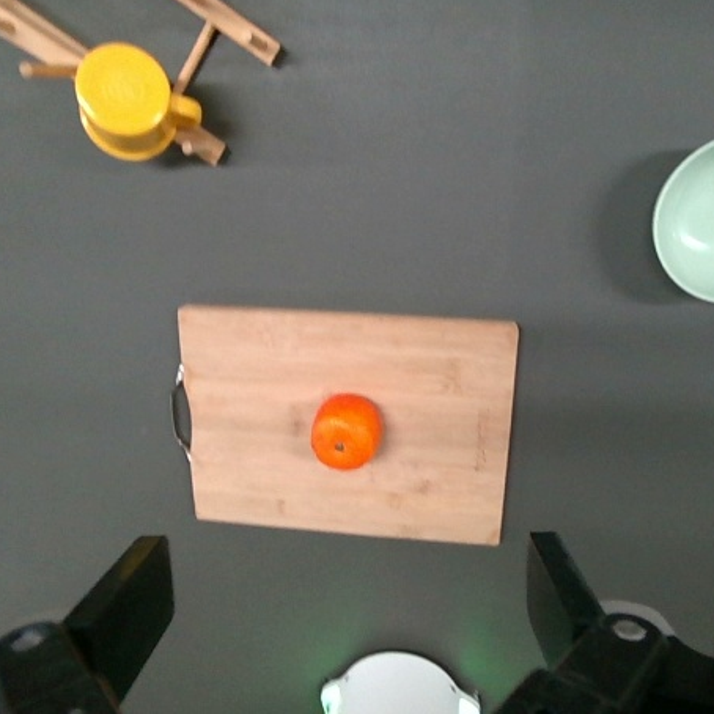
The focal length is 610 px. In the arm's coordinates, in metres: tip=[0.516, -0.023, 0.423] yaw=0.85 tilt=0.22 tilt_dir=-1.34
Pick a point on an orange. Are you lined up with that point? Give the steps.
Orange: at (348, 422)
Going straight down, the gripper lands at: (436, 289)
Offset right in the picture ~ -0.077 m
Offset up in the picture ~ -0.112 m
Picture right, in the arm's axes = (cos(yaw), sin(yaw)) = (cos(0.85), sin(0.85)) = (0.660, 0.751)
Picture up, in the arm's axes = (-sin(yaw), cos(yaw)) = (-0.751, 0.660)
Move = offset right * picture right + offset up * picture up = -0.077 * (0.660, 0.751) + (-0.112) * (-0.751, 0.660) = (0.033, -0.132) m
Target = tip + move = (0.516, -0.023) + (0.033, -0.132) = (0.549, -0.155) m
Length of the move = sqrt(0.033**2 + (-0.132)**2) = 0.136 m
Lined up (within 0.02 m)? 0.136 >= 0.02, so no
